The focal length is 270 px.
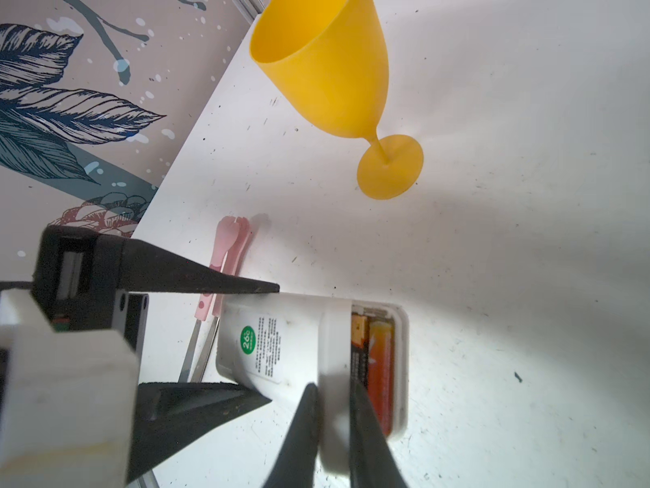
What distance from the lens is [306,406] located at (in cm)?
8.0

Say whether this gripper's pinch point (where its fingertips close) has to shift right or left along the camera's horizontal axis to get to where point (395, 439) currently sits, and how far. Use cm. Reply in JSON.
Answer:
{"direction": "right", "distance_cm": 2.5}

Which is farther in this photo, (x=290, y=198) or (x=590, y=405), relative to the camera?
(x=290, y=198)

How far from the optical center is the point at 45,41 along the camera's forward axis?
18.43 inches

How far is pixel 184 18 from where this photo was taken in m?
0.583

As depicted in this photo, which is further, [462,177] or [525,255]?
[462,177]

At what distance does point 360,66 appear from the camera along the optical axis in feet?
0.549

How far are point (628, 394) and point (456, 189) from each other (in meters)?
0.169

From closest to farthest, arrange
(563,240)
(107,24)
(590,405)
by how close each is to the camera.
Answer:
(590,405) < (563,240) < (107,24)

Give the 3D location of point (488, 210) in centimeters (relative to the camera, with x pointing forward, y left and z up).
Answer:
(22.7, -14.0, 2.6)

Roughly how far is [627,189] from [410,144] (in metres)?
0.172

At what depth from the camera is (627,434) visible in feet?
0.490

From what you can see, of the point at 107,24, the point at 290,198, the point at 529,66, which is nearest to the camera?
the point at 529,66

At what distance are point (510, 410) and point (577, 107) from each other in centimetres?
22.8

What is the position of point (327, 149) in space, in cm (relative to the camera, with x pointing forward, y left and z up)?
(35.7, -0.4, 11.5)

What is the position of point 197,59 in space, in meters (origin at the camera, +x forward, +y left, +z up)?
(0.624, 0.286, 0.390)

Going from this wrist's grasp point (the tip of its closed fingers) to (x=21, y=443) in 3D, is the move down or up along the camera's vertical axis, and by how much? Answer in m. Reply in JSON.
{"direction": "up", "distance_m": 0.017}

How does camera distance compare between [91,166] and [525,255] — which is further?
[91,166]

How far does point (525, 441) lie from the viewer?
17.1 centimetres

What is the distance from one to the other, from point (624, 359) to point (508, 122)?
0.620 feet

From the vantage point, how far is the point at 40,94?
1.583ft

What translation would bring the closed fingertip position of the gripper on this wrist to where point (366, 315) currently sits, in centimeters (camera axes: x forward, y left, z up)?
(1.2, -1.4, 2.3)

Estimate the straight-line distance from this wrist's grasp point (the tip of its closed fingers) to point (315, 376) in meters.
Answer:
0.032

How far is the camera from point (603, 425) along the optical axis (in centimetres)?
15.5

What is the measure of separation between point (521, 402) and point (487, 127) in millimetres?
216

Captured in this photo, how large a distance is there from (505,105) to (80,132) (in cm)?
69.5

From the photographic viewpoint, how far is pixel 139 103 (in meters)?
0.578
